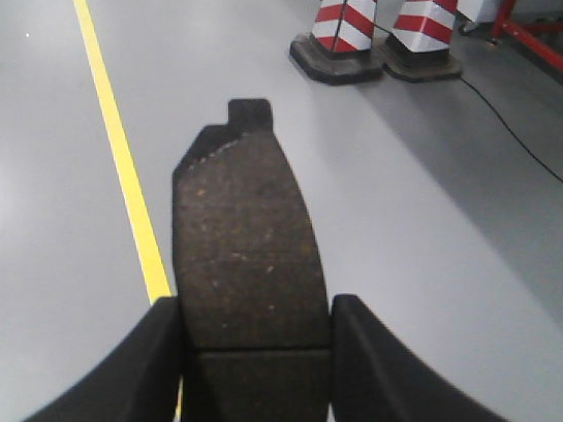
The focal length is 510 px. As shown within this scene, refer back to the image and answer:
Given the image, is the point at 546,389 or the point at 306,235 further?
the point at 546,389

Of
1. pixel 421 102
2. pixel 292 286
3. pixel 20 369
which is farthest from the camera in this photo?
pixel 421 102

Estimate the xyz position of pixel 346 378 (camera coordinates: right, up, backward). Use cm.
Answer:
(1.3, -3.5, -10.6)

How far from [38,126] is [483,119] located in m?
1.703

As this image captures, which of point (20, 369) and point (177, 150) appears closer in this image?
point (20, 369)

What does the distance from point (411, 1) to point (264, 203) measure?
7.817ft

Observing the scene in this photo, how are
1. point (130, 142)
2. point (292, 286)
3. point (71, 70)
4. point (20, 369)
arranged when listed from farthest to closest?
point (71, 70) > point (130, 142) > point (20, 369) > point (292, 286)

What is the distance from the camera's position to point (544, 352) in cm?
135.0

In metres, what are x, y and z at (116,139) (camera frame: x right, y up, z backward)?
(-0.561, 0.242, -1.700)

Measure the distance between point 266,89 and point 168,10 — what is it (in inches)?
31.07

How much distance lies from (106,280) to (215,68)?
3.823ft

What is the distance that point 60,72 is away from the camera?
1.947m

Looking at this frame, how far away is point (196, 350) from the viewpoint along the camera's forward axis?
0.124 m

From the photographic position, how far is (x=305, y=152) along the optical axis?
181.7cm

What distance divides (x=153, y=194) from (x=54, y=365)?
58.8 centimetres

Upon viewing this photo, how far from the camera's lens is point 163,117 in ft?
6.027

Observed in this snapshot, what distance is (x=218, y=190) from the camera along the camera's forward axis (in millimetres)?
138

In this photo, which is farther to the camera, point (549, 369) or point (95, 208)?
point (95, 208)

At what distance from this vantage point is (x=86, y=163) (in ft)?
5.217

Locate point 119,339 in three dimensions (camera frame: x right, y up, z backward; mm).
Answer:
(-378, -301, -1176)

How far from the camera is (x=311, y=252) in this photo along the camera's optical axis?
13.2 cm

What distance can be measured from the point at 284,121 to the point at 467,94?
87.1 centimetres

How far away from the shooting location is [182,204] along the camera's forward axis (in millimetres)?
135
